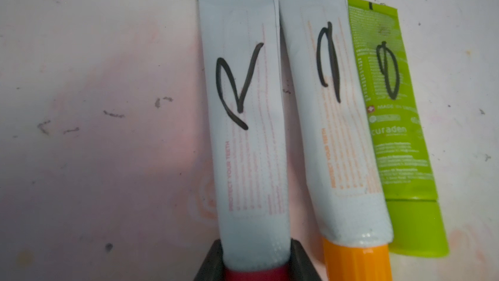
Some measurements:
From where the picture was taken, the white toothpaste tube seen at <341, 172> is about 9.0 centimetres away.
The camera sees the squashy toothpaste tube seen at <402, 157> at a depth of 9.7 centimetres.
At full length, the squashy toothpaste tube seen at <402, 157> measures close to 13.8 centimetres.
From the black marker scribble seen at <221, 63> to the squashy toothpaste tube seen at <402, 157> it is 10.0 centimetres.
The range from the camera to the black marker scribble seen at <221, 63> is 10.1 centimetres.
